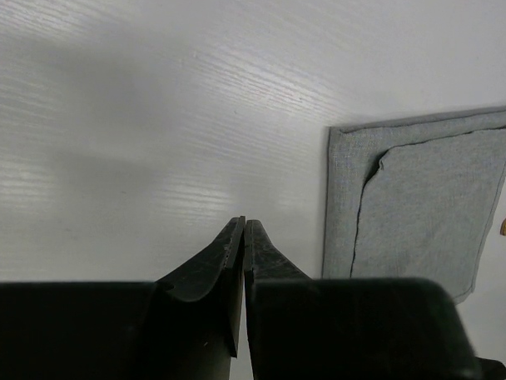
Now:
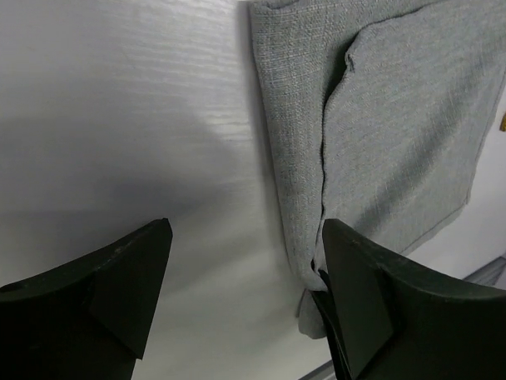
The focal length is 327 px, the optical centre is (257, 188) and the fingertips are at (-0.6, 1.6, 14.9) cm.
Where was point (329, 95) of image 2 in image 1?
[367, 181]
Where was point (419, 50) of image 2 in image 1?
[426, 164]
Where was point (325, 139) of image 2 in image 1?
[361, 207]
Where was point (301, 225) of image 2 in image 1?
[337, 260]
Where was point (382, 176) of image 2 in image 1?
[400, 244]
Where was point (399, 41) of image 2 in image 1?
[413, 157]
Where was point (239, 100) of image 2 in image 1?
[316, 175]
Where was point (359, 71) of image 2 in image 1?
[387, 170]
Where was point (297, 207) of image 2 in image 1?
[337, 246]
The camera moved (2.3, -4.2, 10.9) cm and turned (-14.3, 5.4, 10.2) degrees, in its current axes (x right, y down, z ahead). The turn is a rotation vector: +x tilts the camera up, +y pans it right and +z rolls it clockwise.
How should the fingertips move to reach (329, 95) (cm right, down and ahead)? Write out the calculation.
Same point in image 1: (367, 181)
Lens distortion: small, but the parallax is too slight for a reliable depth
Estimated depth ≈ 16.7 cm
Right of the camera = (x - centre x) · depth / focal length = (329 - 257) · 16.7 / 327 = 3.7 cm
Down from the camera = (y - centre y) · depth / focal length = (95 - 188) · 16.7 / 327 = -4.7 cm
Offset = (right, down, depth) - fingertips = (3.7, -4.7, 16.7) - (-0.6, 1.6, 14.9) = (4.3, -6.3, 1.8) cm
Would closing now pinch that exact spot? no
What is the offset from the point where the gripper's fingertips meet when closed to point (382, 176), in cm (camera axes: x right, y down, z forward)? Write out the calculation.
Same point in image 1: (400, 244)
Lens distortion: small
Corrected for the turn = (400, 244) rotated by (14.3, -5.4, -10.2) degrees = (365, 139)
Shift in y = 139 - 176 = -37 px
Pixels from centre = 139 - 188 = -49 px
Depth = (focal length · move down - pixels from centre · move ahead) / shift = (327 · (-4.2) - (-49) · 10.9) / (-37) = (-1373.4 - (-534.1)) / (-37) = -839.3 / (-37) = 22.7 cm
Right of the camera = (x - centre x) · depth / focal length = (382 - 257) · 22.7 / 327 = 8.7 cm
Down from the camera = (y - centre y) · depth / focal length = (176 - 188) · 22.7 / 327 = -0.8 cm
Offset = (right, down, depth) - fingertips = (8.7, -0.8, 22.7) - (-0.6, 1.6, 14.9) = (9.3, -2.4, 7.8) cm
Would closing now pinch that exact spot? no
